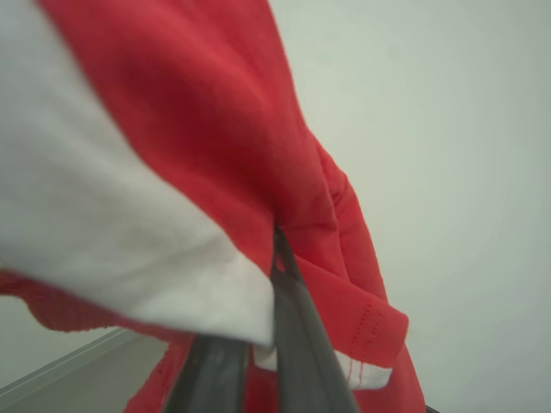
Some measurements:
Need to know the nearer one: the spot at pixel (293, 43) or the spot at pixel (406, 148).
The spot at pixel (406, 148).
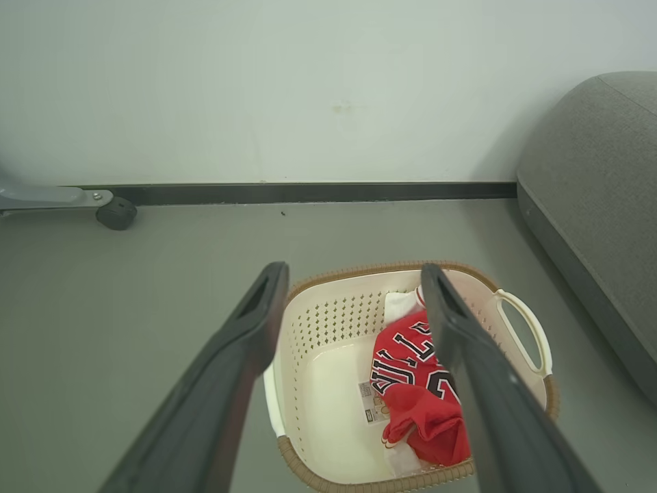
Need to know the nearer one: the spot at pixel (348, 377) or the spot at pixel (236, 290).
The spot at pixel (348, 377).
